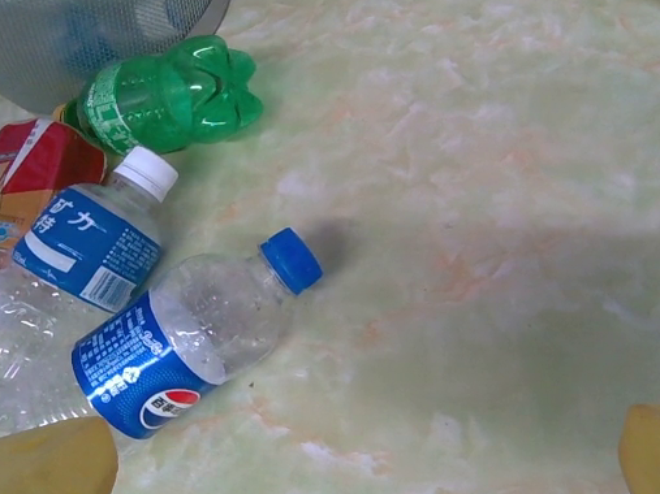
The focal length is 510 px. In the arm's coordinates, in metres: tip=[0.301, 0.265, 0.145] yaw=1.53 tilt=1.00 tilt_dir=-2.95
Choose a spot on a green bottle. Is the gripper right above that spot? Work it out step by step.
Green bottle: pixel (164, 100)
Going straight down, the gripper lands at: (478, 485)
Offset right in the image ≈ -0.142 m
Offset up in the image ≈ 0.202 m
Image right, in the arm's axes = (cos(yaw), sin(yaw)) = (cos(1.53), sin(1.53)) = (0.041, 0.999)
Image up, in the arm's axes = (-sin(yaw), cos(yaw)) = (-0.999, 0.041)
Move = offset right × image right + offset up × image up = -0.142 × (0.041, 0.999) + 0.202 × (-0.999, 0.041) = (-0.208, -0.134) m
Target = tip + move = (0.301, 0.265) + (-0.208, -0.134) = (0.093, 0.131) m
Distance to move = √((-0.208)² + (-0.134)²) = 0.247 m
Lined up (within 0.02 m)? 0.247 ≥ 0.02, so no
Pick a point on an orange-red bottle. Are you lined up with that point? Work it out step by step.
Orange-red bottle: pixel (20, 191)
Going straight down, the gripper lands at: (478, 485)
Offset right in the image ≈ -0.239 m
Offset up in the image ≈ 0.163 m
Image right, in the arm's axes = (cos(yaw), sin(yaw)) = (cos(1.53), sin(1.53)) = (0.041, 0.999)
Image up, in the arm's axes = (-sin(yaw), cos(yaw)) = (-0.999, 0.041)
Move = offset right × image right + offset up × image up = -0.239 × (0.041, 0.999) + 0.163 × (-0.999, 0.041) = (-0.173, -0.232) m
Target = tip + move = (0.301, 0.265) + (-0.173, -0.232) = (0.128, 0.033) m
Distance to move = √((-0.173)² + (-0.232)²) = 0.289 m
Lined up (within 0.02 m)? 0.289 ≥ 0.02, so no
